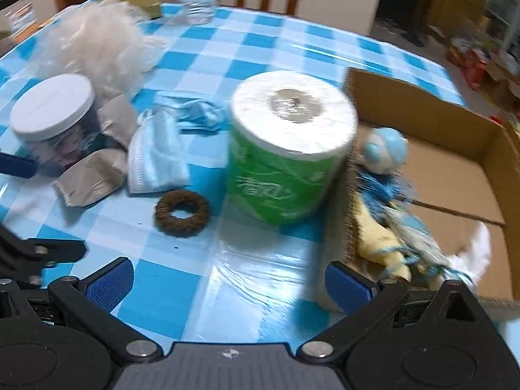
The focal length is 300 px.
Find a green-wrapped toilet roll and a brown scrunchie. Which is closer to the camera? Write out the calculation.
Green-wrapped toilet roll: pixel (293, 132), depth ≈ 19.4 cm
Brown scrunchie: pixel (181, 199), depth ≈ 26.1 cm
Depths: 19.4 < 26.1
Answer: green-wrapped toilet roll
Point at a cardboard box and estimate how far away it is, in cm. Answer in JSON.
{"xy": [462, 166], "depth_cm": 30.9}
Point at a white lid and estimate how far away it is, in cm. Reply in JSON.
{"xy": [57, 103], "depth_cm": 25.1}
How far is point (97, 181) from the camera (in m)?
0.258
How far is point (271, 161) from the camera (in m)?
0.200
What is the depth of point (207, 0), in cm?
47.0
